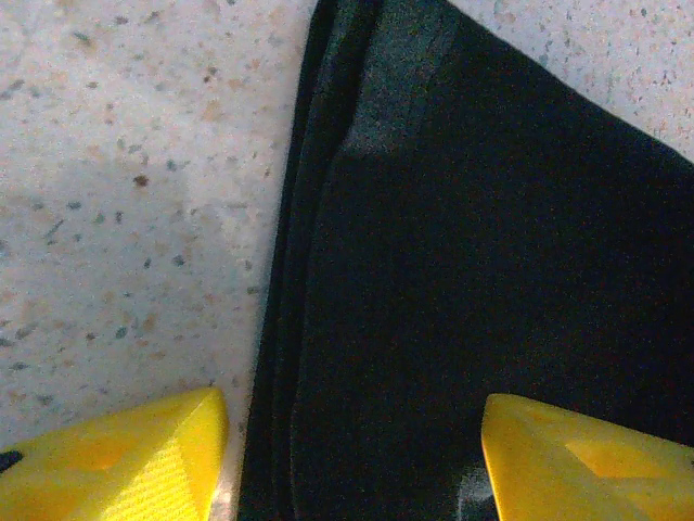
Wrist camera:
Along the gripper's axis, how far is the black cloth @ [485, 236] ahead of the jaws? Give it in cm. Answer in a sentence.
The axial distance from the jaws to the black cloth @ [485, 236] is 4.2cm.

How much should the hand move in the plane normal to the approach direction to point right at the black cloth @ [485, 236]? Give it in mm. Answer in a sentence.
To line the gripper up with the black cloth @ [485, 236] in its own frame, it should move 37mm right and 25mm up.

